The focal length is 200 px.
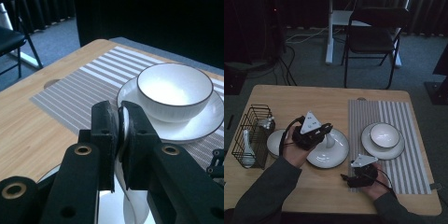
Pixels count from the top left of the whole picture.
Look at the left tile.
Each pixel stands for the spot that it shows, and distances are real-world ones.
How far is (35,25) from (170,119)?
2265 mm

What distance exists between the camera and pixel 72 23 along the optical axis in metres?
2.36

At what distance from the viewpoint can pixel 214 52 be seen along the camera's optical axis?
50.12 inches

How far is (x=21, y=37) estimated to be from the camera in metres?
1.10

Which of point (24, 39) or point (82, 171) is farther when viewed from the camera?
point (24, 39)

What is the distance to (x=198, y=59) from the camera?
136.5 centimetres

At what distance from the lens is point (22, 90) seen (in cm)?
45.0

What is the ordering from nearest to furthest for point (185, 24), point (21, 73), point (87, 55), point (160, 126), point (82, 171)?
point (82, 171)
point (160, 126)
point (87, 55)
point (185, 24)
point (21, 73)

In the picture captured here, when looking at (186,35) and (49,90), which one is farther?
(186,35)

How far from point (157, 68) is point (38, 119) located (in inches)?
9.40

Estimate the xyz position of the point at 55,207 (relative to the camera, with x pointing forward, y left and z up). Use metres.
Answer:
(0.048, 0.014, -0.023)

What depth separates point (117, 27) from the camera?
1586 millimetres

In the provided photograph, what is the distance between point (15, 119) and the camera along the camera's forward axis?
381mm

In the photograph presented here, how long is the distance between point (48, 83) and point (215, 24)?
1.10m

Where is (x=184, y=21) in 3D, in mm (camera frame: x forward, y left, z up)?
(1273, -439, 557)

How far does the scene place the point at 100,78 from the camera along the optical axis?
47.1 centimetres

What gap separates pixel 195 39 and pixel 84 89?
1.10 m
